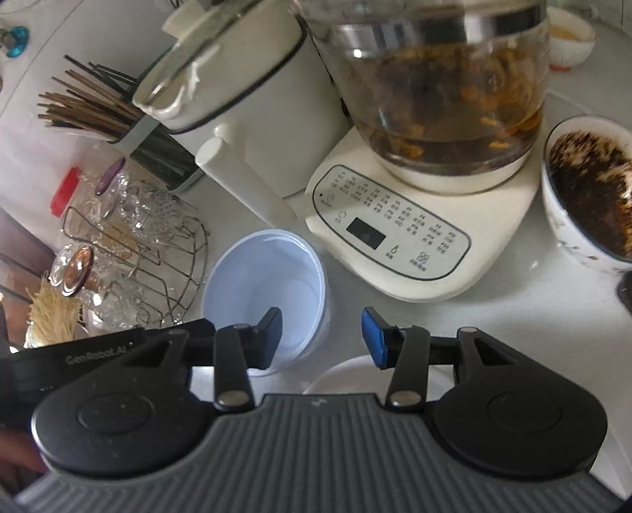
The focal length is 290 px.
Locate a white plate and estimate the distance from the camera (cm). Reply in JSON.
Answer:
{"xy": [348, 374], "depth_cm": 16.6}

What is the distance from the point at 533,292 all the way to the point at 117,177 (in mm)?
394

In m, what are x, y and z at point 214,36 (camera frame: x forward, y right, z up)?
(0.154, -0.074, 0.143)

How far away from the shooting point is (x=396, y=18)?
10.0 centimetres

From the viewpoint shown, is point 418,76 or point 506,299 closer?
point 418,76

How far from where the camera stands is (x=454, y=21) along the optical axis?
0.294 feet

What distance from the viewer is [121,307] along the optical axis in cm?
25.1

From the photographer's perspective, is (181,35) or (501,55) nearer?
(501,55)

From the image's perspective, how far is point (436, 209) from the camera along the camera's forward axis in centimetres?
19.7

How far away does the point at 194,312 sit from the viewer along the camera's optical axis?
0.984ft

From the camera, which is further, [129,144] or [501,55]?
[129,144]

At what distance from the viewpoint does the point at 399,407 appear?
0.05 metres

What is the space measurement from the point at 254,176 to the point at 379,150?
9.4 centimetres

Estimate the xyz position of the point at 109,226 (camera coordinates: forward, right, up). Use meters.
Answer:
(0.248, -0.222, 0.020)

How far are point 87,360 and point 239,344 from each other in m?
0.10

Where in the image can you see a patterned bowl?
(588, 189)

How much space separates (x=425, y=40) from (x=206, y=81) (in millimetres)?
149

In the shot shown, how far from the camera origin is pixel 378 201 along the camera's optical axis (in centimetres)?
22.1

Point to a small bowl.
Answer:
(570, 38)

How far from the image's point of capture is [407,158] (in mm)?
181
